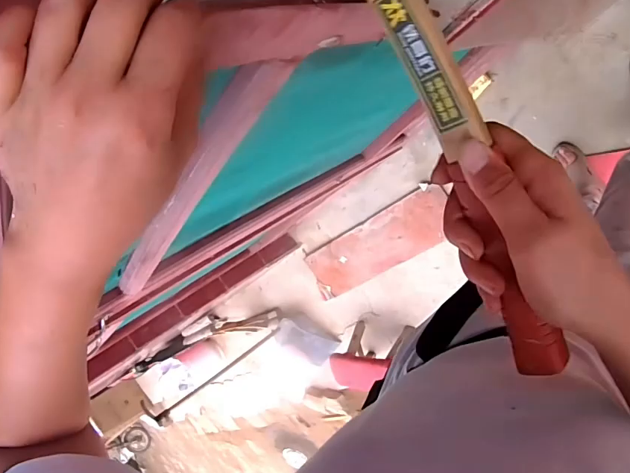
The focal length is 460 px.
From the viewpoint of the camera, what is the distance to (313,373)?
82.93 inches

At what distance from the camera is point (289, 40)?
0.886 feet

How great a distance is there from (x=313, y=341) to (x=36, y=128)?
204.0 centimetres

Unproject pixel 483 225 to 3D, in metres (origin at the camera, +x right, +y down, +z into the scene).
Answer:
(0.086, -0.005, 0.222)

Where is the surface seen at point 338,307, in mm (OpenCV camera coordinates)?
(100, 305, 1947)

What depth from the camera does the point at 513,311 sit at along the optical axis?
229 millimetres

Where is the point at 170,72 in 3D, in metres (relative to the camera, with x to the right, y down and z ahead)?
(-0.050, -0.057, 0.146)

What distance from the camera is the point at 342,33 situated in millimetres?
315

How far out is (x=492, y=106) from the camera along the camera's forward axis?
121.3 cm

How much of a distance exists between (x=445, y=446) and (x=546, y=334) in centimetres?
8.0

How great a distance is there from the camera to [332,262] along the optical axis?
6.095 ft

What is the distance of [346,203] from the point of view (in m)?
1.700

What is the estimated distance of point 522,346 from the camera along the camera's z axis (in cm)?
23.3

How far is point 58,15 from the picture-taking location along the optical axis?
0.397 feet
